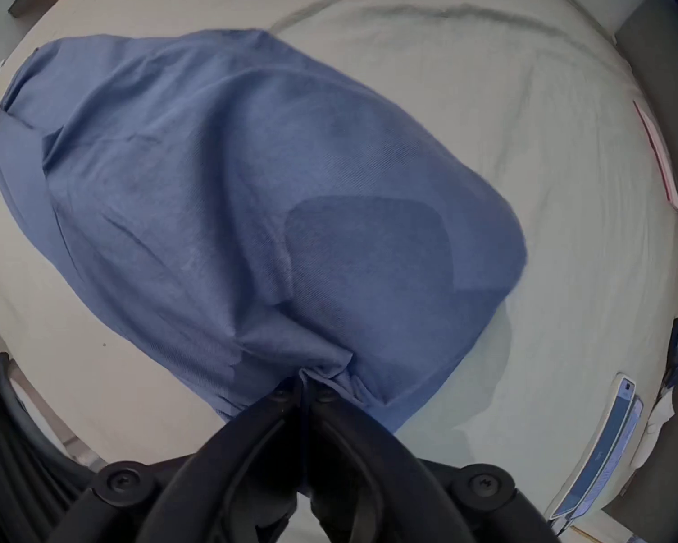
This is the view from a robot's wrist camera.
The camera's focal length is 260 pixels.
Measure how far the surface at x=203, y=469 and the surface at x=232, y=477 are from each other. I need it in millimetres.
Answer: around 8 mm
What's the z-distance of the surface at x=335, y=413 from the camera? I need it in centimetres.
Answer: around 7.8 cm
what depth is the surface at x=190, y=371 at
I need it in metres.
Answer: around 0.110 m
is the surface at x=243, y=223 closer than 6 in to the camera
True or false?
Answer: true
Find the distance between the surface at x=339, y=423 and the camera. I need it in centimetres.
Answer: around 7.3 cm
